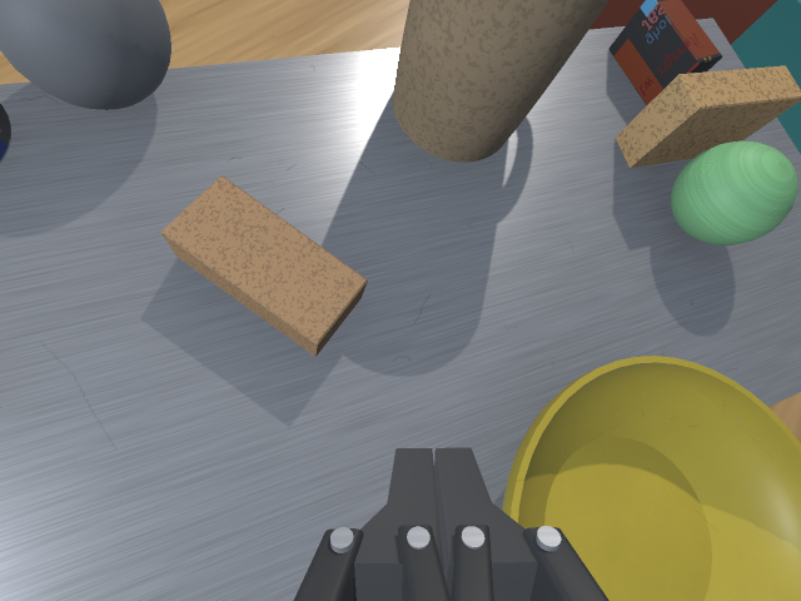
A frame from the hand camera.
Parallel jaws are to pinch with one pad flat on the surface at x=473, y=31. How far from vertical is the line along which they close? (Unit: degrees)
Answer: 90
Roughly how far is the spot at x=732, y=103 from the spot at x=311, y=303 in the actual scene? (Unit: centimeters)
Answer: 24.5
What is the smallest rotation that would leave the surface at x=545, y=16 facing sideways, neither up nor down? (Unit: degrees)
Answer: 0
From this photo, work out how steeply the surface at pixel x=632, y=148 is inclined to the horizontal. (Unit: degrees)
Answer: 90
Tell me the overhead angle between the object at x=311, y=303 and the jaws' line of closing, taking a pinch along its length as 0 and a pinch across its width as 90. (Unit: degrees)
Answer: 34
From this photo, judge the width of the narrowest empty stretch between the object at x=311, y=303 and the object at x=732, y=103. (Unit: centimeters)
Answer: 19.3
